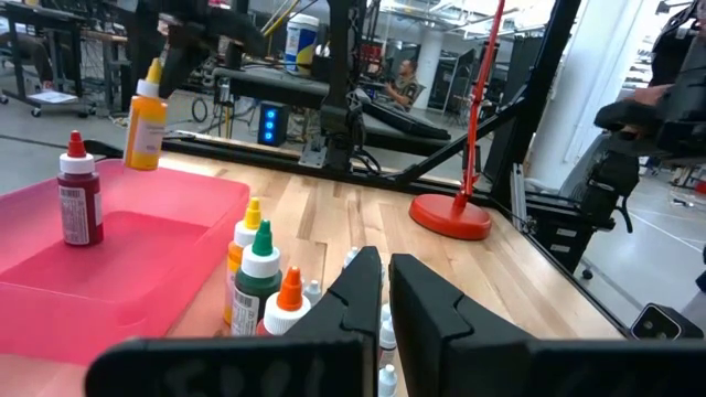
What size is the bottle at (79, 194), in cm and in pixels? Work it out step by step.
Actual span ≈ 12.4 cm
Opposite edges: (74, 131), (84, 245)
Span in pixels = √((84 - 74)² + (245 - 131)²) = 114 px
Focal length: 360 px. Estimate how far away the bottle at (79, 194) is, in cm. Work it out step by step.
Depth = focal length · actual span / span in pixels = 360 · 12.4 / 114 = 39.2 cm
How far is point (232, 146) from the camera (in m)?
0.782
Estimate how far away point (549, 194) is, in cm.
83.8
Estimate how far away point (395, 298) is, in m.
0.093
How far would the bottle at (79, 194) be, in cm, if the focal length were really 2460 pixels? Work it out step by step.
Depth = focal length · actual span / span in pixels = 2460 · 12.4 / 114 = 267.6 cm
